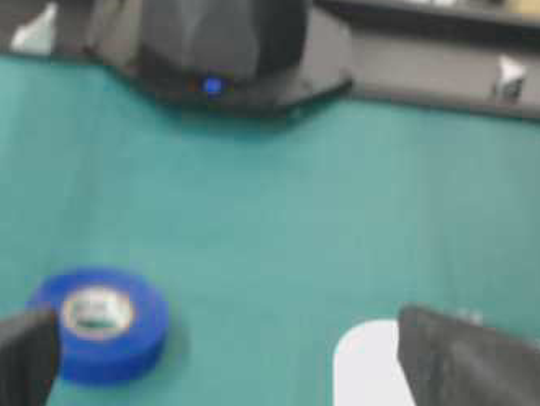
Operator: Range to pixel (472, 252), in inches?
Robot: 25.7
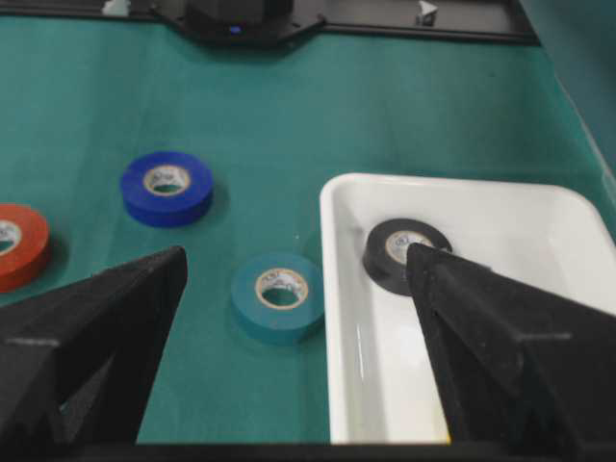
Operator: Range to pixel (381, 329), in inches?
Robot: 17.1
